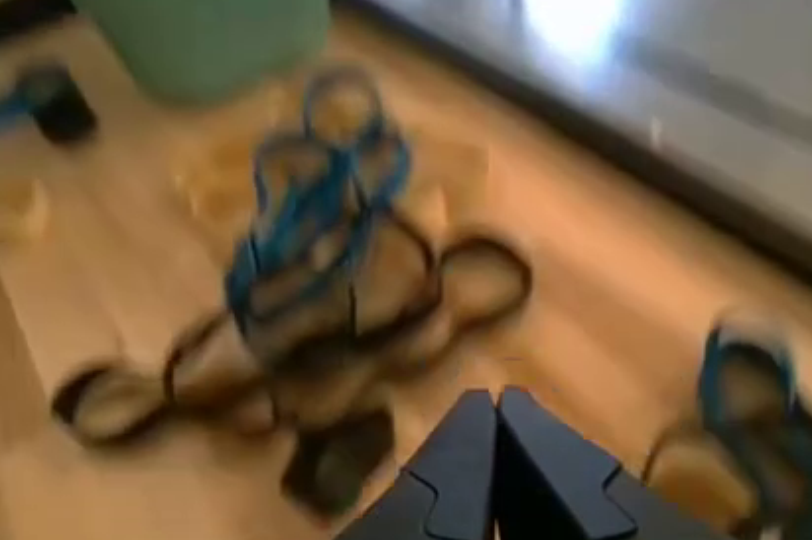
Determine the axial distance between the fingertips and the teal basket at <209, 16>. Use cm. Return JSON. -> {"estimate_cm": 36.2}
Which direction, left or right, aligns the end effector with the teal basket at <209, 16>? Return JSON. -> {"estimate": "left"}
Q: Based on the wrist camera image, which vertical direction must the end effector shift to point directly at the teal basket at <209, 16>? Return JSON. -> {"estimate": "up"}
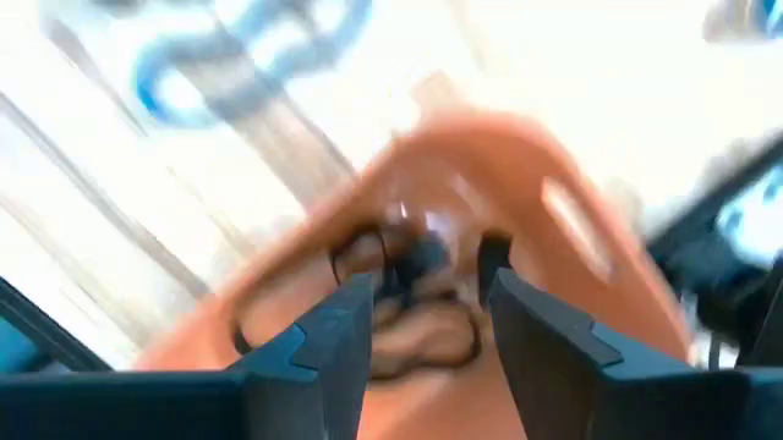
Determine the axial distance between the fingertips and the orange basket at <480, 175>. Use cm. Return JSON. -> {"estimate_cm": 16.0}
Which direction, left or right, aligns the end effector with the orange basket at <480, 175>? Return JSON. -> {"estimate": "right"}
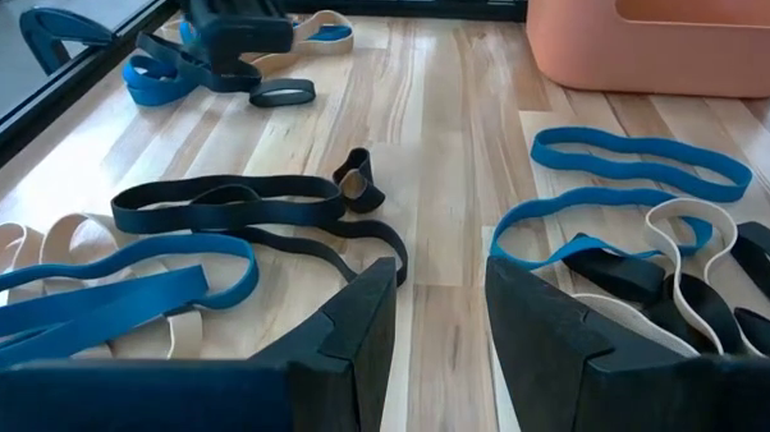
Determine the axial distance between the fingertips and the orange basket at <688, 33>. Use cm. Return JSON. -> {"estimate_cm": 27.8}
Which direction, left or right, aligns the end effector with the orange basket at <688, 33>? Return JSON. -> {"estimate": "right"}
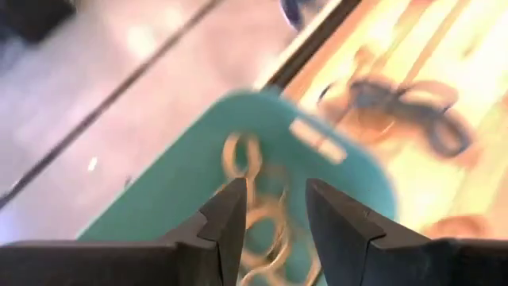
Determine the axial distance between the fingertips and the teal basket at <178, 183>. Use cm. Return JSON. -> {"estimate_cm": 14.6}
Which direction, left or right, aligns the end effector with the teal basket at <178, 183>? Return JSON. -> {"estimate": "left"}
